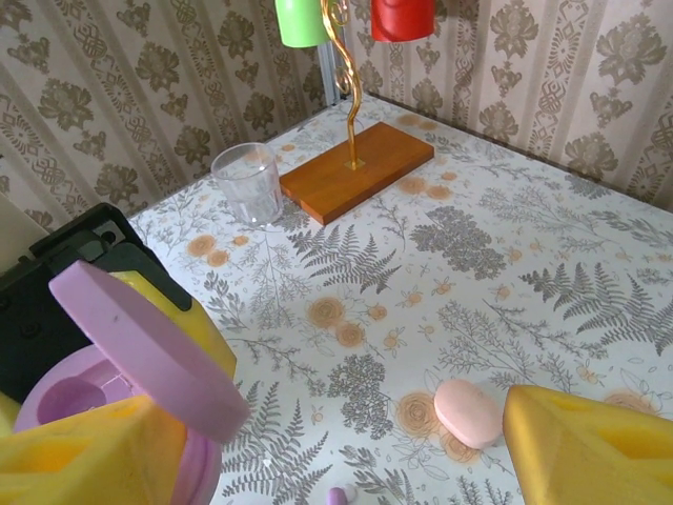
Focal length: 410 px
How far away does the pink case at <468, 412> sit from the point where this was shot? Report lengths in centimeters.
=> 33.5
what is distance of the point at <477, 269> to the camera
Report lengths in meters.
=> 0.468
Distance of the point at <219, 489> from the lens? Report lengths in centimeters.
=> 34.6
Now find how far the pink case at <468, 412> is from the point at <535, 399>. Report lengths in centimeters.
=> 28.2
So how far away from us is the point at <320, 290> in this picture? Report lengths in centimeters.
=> 47.9
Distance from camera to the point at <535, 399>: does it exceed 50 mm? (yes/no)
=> Yes.
